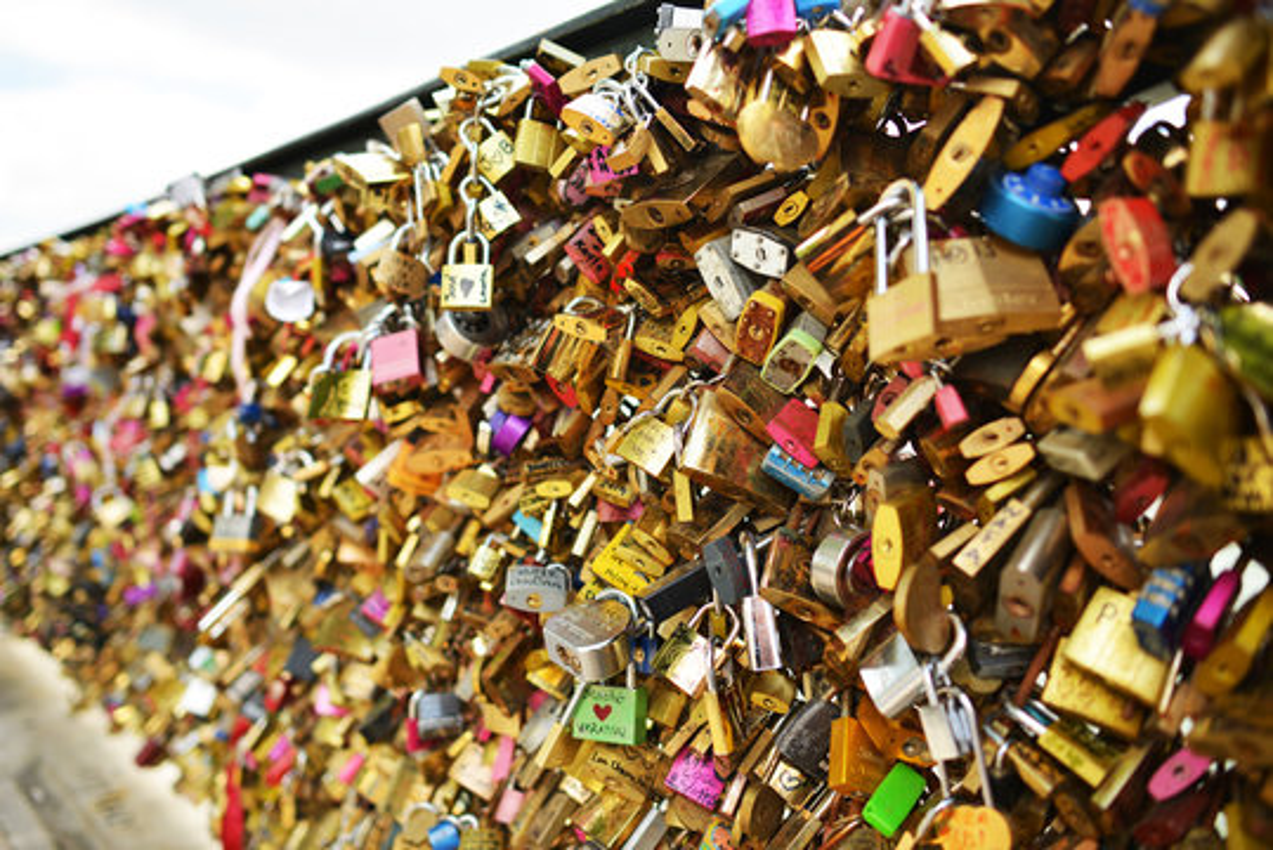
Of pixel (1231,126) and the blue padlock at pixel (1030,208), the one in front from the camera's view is pixel (1231,126).
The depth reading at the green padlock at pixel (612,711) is 57.4 centimeters.
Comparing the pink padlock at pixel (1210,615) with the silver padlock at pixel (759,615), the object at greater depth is the silver padlock.
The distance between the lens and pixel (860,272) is 45.2 centimeters.
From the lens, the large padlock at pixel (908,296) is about 38.9 centimeters away.
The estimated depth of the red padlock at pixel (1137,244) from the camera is 36.6 centimeters.
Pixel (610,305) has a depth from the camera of 59.7 centimeters.
